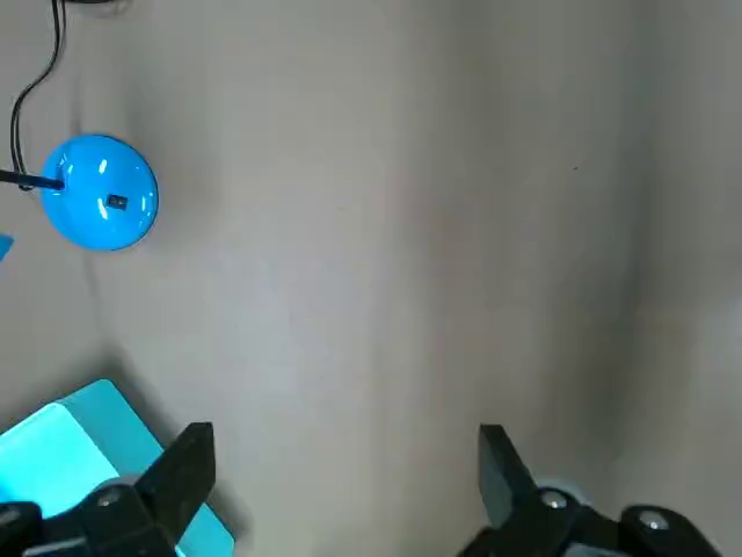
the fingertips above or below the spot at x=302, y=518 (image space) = above
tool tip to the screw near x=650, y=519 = 9.3 centimeters
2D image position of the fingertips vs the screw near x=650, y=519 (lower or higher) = higher
